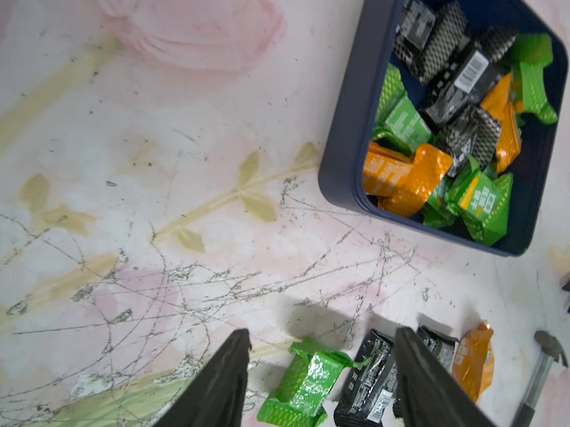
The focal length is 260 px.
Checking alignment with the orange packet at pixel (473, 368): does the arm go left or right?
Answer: Right
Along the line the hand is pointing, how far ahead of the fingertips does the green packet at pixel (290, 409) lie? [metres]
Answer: 0.041 metres
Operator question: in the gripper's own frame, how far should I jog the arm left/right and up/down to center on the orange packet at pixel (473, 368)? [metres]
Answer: Right 0.151 metres and down 0.170 metres
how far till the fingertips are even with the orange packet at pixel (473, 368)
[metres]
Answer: 0.094 metres
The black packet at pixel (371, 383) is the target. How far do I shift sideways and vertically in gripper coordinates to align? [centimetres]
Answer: Right 4.2 centimetres and down 14.0 centimetres
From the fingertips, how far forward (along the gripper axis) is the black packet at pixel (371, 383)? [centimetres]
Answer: 6.4 centimetres
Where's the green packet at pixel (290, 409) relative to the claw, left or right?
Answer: Left
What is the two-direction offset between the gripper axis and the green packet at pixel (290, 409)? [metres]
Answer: Left 0.023 metres and down 0.128 metres
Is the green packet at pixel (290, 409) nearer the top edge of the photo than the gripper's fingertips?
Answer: No
